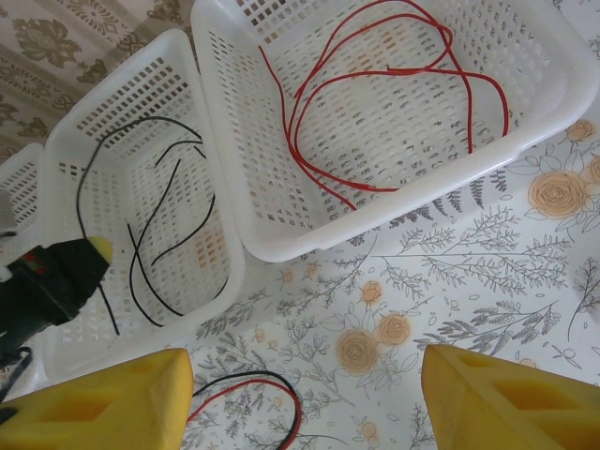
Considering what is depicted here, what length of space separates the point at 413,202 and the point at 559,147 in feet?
0.531

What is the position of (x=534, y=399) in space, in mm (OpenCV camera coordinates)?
(46, 35, 72)

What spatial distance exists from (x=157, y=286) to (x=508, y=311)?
1.286 feet

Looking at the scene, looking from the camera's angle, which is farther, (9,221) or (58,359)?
(58,359)

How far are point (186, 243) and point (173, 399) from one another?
40.0cm

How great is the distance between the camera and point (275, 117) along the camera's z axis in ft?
1.399

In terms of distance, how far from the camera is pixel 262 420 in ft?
1.185

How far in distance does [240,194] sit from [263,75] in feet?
0.711

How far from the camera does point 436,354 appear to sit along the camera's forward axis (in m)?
0.085

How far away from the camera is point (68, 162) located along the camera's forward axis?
19.69 inches

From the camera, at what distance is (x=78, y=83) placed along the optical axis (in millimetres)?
515

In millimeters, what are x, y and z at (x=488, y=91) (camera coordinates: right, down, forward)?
(169, -121, 330)

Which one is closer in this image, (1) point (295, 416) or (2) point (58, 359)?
(1) point (295, 416)

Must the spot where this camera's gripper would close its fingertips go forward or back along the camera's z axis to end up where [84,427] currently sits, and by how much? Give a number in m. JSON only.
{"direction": "back", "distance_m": 0.034}

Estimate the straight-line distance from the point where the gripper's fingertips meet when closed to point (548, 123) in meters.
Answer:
0.212

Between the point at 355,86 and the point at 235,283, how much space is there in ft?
0.841

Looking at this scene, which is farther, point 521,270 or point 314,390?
point 314,390

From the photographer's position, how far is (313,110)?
16.72 inches

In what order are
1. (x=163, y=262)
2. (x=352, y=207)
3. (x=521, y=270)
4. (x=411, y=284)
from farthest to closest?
1. (x=163, y=262)
2. (x=352, y=207)
3. (x=411, y=284)
4. (x=521, y=270)

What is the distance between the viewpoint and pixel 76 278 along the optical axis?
31.7 centimetres

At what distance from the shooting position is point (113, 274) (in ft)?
1.547

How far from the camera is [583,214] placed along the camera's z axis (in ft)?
0.929

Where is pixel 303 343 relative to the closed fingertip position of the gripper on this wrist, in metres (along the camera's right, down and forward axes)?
(-0.001, 0.082, 0.270)

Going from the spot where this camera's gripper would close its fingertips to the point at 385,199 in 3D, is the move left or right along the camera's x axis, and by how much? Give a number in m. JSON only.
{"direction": "right", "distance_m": 0.056}

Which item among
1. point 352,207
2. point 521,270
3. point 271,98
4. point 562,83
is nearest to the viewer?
point 562,83

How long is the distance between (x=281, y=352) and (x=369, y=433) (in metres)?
0.110

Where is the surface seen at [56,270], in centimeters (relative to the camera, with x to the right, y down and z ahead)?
(-20.8, 3.9, 30.7)
